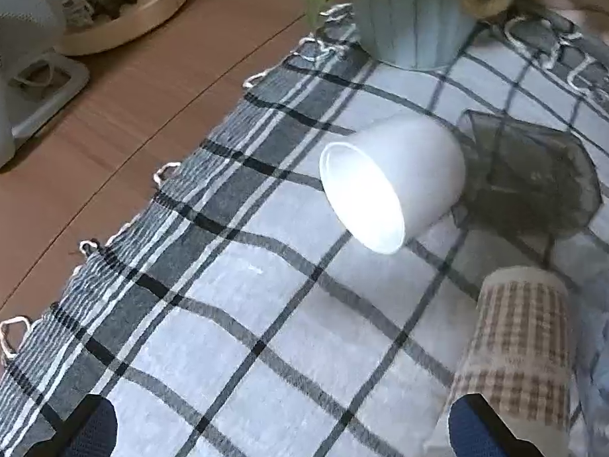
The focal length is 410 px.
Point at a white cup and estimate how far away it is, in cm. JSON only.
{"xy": [392, 180], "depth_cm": 18.6}
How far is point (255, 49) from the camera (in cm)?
33.1
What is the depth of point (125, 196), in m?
0.278
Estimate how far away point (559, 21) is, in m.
0.265
